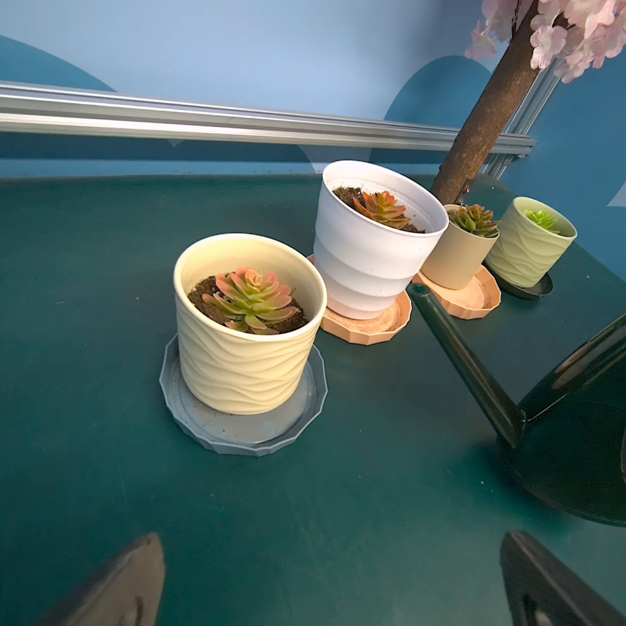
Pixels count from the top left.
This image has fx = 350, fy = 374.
Relative to the TCP, is the pink-green succulent located at (252, 298) off to the right?
Nope.
How much more forward travel do the fingers need to be level with the pink-green succulent located at (252, 298)? Answer in a sentence.
Measured along the approach axis, the fingertips are short of the pink-green succulent located at (252, 298) by 0.17 m.
